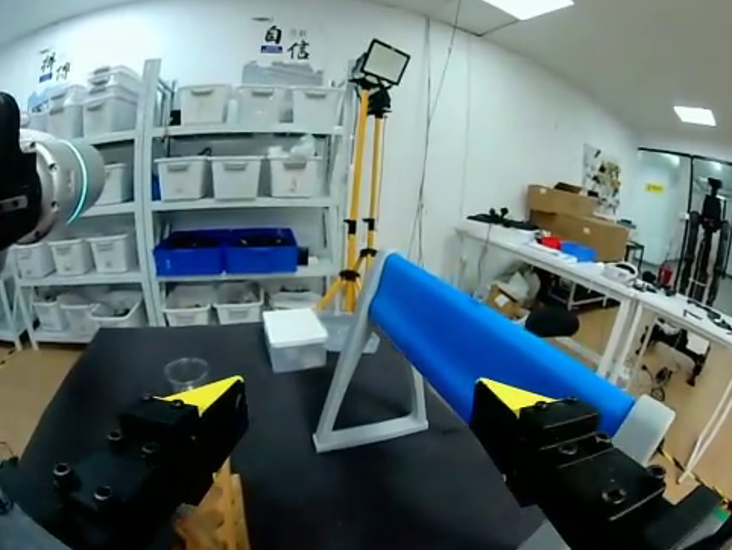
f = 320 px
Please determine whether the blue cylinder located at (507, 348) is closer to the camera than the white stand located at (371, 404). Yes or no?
yes

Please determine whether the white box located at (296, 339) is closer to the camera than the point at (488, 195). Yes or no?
yes

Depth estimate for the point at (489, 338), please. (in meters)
about 0.178 m

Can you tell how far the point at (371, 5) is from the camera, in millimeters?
about 1927 mm

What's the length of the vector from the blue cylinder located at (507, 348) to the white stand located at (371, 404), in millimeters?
about 367 mm

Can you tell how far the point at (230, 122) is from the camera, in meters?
about 1.661 m

